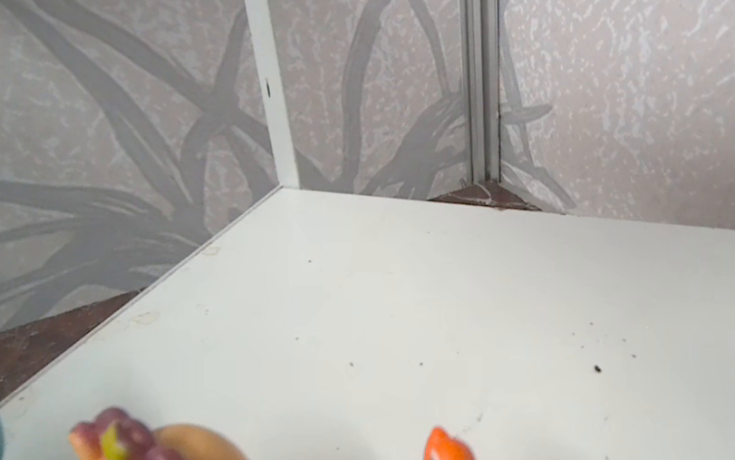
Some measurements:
farther from camera: the point at [443, 73] than the point at [461, 300]? -> Yes
How far from the camera would you say the point at [43, 123] is? In cm, please. -> 58.2 centimeters
Estimate the true distance between the point at [443, 73] and the point at [43, 123]. In cm, please. -> 39.2 centimeters
does the camera sit more than 30 centimeters from the point at [159, 36] -> Yes
Need depth of the point at [308, 249] from the camera. In cm, please. -> 25.4 centimeters
which one is more distant the point at [229, 65] or the point at [652, 64] -> The point at [229, 65]
need distance the point at [229, 65] to the point at [461, 300]
In cm, please. -> 47.5 centimeters
Compute the norm of the vector from the point at [308, 249] to the point at [159, 36]. In cm, please. -> 40.9 centimeters
